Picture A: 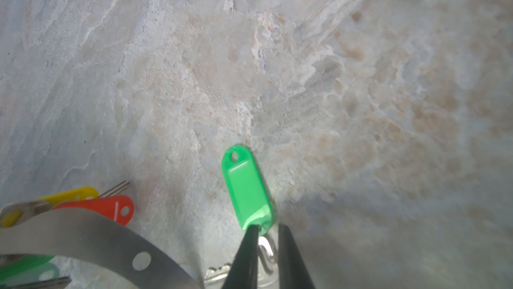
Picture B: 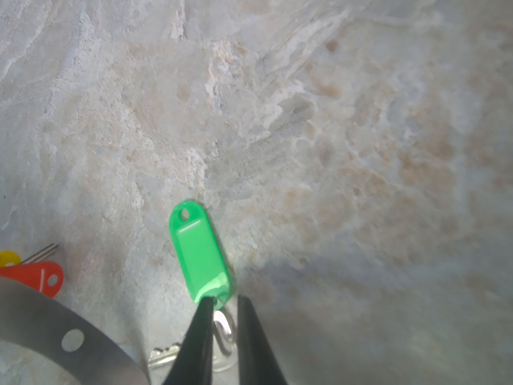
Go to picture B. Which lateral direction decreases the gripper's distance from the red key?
left
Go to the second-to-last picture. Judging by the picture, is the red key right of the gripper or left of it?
left
